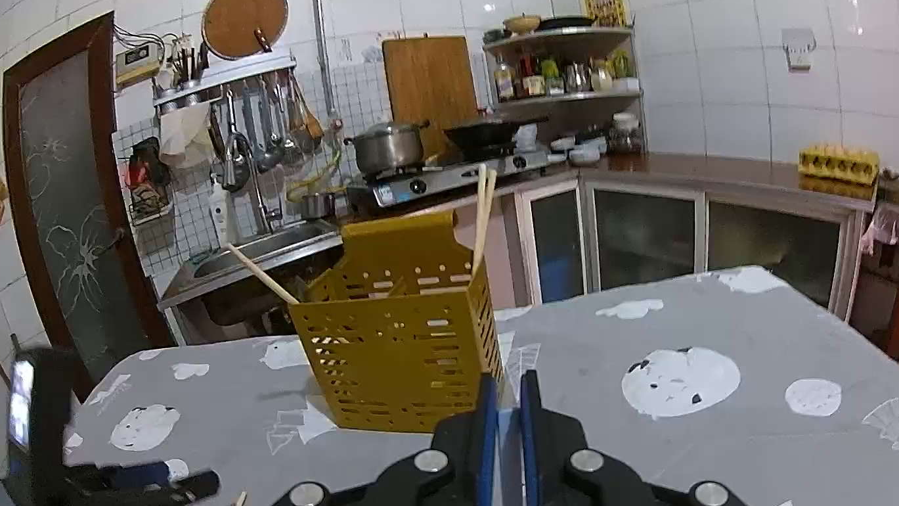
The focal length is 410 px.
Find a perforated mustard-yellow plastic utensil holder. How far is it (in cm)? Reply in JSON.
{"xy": [396, 330], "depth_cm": 28.4}
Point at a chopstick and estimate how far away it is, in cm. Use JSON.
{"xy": [287, 298], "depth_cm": 28.6}
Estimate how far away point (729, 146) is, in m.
1.53
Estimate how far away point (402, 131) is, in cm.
128.4
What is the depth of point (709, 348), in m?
0.36
